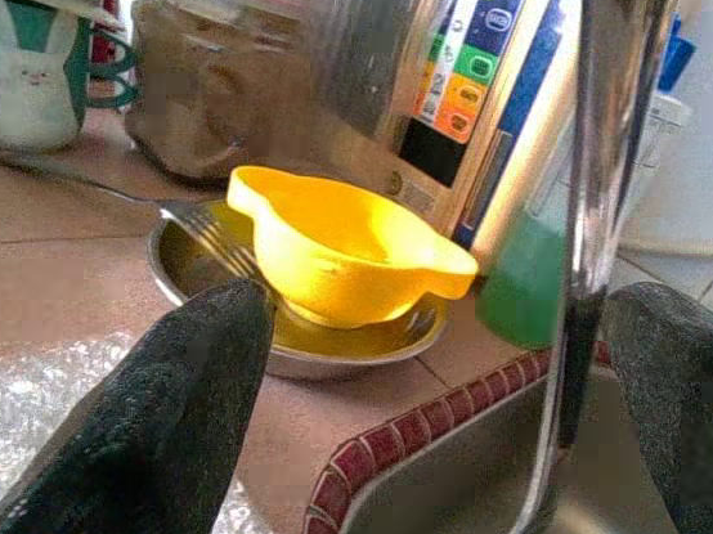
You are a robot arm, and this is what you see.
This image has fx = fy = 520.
Moving from the fork at (191, 215) to the mug at (36, 67), does the horizontal pixel coordinate increase?
A: no B: yes
A
Which way, left or right in the image, would the mug at (36, 67) be shoved if the utensil at (308, 359) were pushed straight into it?
A: right B: left
B
Which way, right or left in the camera's view, would the utensil at (308, 359) move if kicked on the side turned away from the fork at (191, 215)?
A: right B: left
B
